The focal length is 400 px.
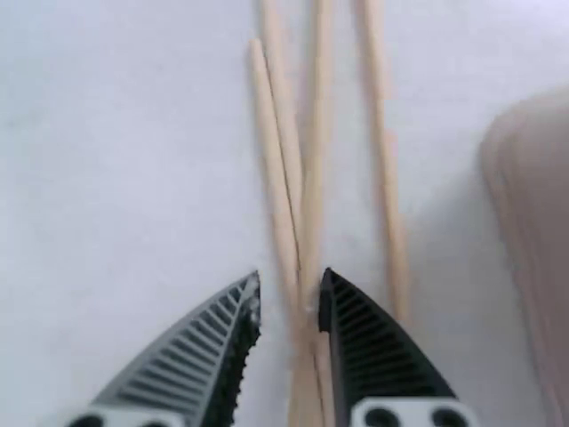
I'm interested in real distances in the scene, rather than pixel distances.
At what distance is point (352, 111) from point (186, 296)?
8.5 cm

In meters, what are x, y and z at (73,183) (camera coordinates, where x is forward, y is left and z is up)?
(0.141, 0.074, 0.011)

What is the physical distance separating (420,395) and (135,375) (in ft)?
0.20

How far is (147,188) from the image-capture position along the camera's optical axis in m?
0.14

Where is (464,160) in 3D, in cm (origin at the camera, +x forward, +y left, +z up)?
(13.3, -5.9, 1.8)

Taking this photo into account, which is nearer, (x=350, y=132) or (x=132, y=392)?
(x=132, y=392)

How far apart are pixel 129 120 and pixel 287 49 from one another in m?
0.06

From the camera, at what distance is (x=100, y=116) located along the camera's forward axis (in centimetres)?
13.9

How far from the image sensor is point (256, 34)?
0.13m

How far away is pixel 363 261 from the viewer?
13.8 cm

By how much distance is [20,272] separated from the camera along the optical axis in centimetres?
14.4

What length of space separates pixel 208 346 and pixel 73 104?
9.9cm

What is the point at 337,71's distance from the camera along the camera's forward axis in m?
0.13

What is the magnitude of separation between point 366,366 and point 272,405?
0.221ft

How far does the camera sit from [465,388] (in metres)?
0.14

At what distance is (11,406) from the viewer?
0.15 meters

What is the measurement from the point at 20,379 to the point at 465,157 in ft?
0.58

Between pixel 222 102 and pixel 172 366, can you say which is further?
pixel 222 102

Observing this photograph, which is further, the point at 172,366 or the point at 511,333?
the point at 511,333

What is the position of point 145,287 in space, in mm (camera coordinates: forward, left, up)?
(142, 49, -26)

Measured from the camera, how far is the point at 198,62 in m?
0.14
